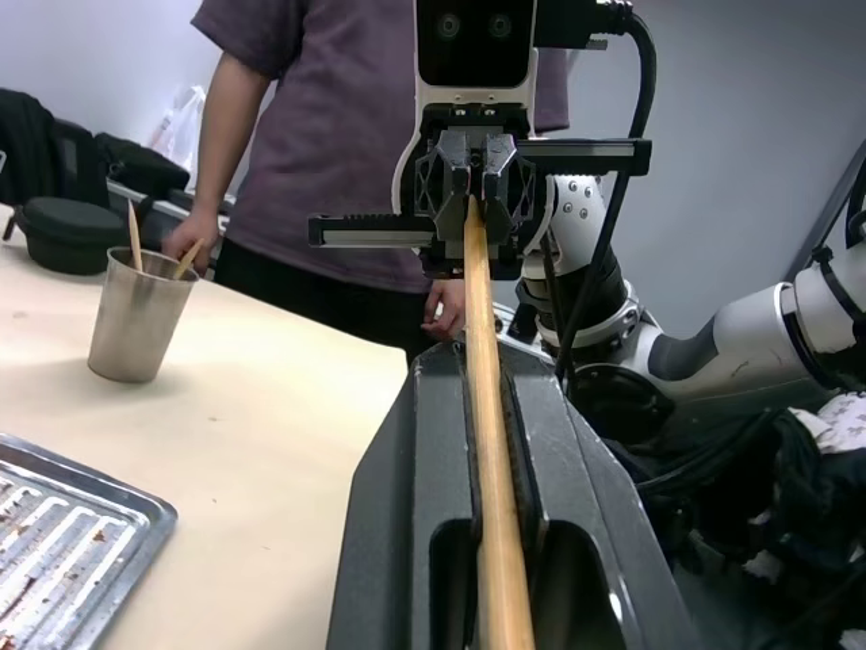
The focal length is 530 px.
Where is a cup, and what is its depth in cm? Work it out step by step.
Position in the image: (135, 314)
Endpoints: (131, 382), (154, 254)
Size in pixels = √((154 - 131)² + (382 - 254)²) = 130 px
Real size ≈ 10.2 cm
Distance from the camera = focal length · real size / size in pixels = 530 · 10.2 / 130 = 41.6 cm
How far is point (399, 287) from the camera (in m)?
0.852
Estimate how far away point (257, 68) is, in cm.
82.0
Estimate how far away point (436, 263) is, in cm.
19.0
